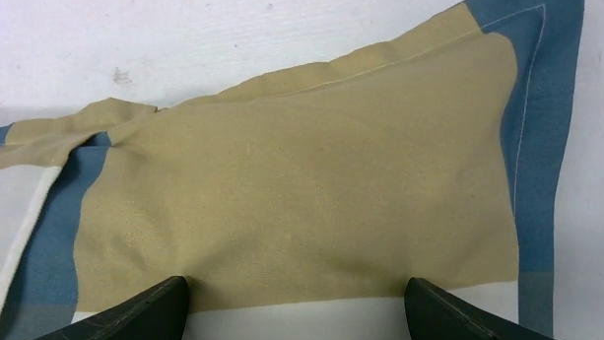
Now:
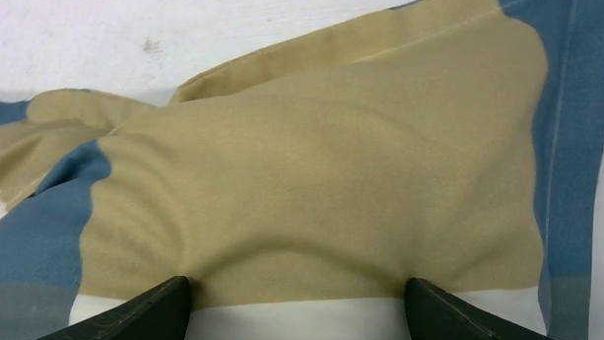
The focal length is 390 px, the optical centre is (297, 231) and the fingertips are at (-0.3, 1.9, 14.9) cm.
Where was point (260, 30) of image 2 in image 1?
[228, 55]
